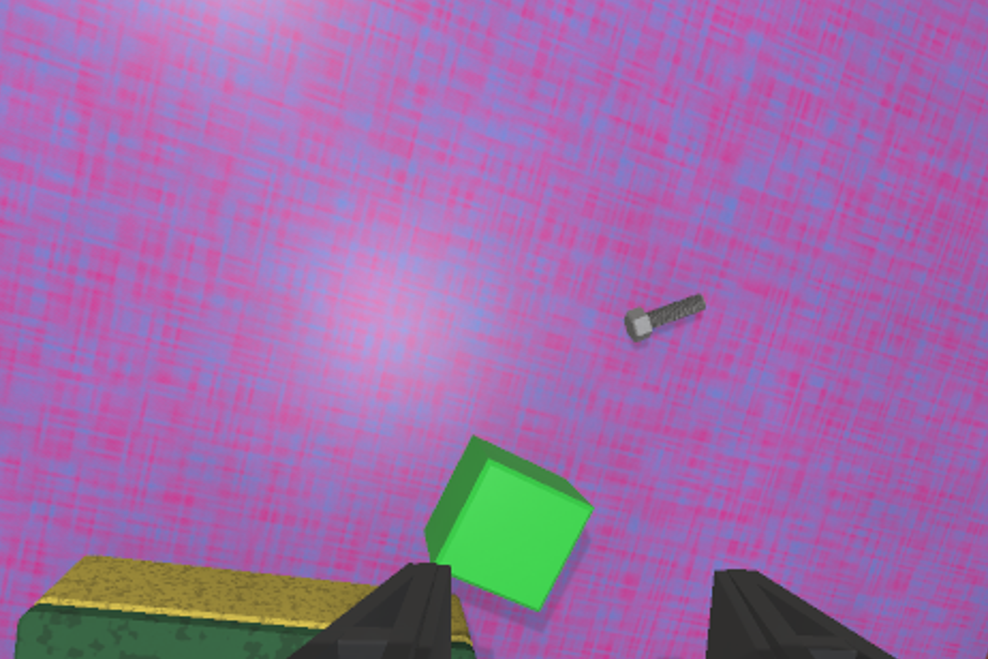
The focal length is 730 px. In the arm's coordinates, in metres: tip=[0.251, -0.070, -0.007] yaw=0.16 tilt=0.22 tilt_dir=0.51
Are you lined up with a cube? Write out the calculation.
Cube: at (505, 525)
Where the gripper would land: (515, 511)
Gap right in the image ~ -0.003 m
Gap up in the image ~ -0.004 m
Image right, in the arm's axes = (cos(yaw), sin(yaw)) = (cos(0.16), sin(0.16)) = (0.987, 0.159)
Image up, in the arm's axes = (-sin(yaw), cos(yaw)) = (-0.159, 0.987)
Move = gap right * image right + gap up * image up = -0.003 * (0.987, 0.159) + (-0.004) * (-0.159, 0.987) = (-0.002, -0.004) m
Goal = tip + move = (0.251, -0.070) + (-0.002, -0.004) = (0.249, -0.074) m
Distance to move = sqrt((-0.002)**2 + (-0.004)**2) = 0.004 m
Lined up (within 0.02 m)? 0.004 < 0.02, so yes
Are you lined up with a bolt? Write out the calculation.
Bolt: at (661, 315)
Where the gripper would land: (515, 511)
Gap right in the image ~ 0.045 m
Gap up in the image ~ 0.045 m
Image right, in the arm's axes = (cos(yaw), sin(yaw)) = (cos(0.16), sin(0.16)) = (0.987, 0.159)
Image up, in the arm's axes = (-sin(yaw), cos(yaw)) = (-0.159, 0.987)
Move = gap right * image right + gap up * image up = 0.045 * (0.987, 0.159) + 0.045 * (-0.159, 0.987) = (0.037, 0.052) m
Goal = tip + move = (0.251, -0.070) + (0.037, 0.052) = (0.288, -0.018) m
Distance to move = sqrt(0.037**2 + 0.052**2) = 0.064 m
Lined up (within 0.02 m)? 0.064 >= 0.02, so no
